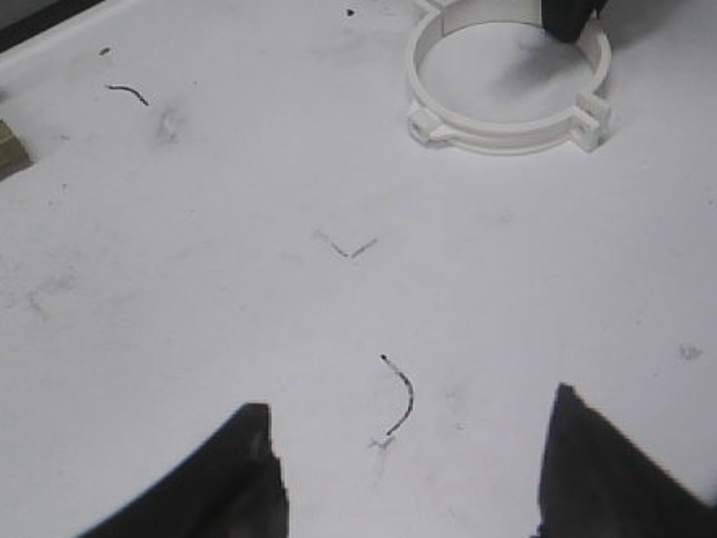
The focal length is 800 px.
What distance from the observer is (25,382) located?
40.7 centimetres

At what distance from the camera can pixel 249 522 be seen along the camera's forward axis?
99 mm

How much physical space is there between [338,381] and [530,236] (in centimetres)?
13.0

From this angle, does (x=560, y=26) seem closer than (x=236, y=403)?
No

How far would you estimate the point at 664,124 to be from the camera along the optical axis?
1.497 ft

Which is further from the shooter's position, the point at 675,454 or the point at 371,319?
the point at 371,319

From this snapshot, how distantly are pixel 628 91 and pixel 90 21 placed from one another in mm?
355

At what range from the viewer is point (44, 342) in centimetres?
41.9

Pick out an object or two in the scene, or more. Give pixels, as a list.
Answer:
- ring (511, 75)

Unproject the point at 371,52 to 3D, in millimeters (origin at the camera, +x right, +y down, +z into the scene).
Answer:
(9, -138, 512)

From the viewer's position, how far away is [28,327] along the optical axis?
42.5cm

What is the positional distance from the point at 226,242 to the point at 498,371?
16.4cm

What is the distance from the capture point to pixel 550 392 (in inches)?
14.68

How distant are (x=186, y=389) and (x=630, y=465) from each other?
0.323 m

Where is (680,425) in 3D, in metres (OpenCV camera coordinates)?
(0.148, 0.072, 0.357)

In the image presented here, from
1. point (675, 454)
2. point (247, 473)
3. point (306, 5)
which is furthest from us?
point (306, 5)

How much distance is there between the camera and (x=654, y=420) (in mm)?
359

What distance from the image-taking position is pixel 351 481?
360 mm
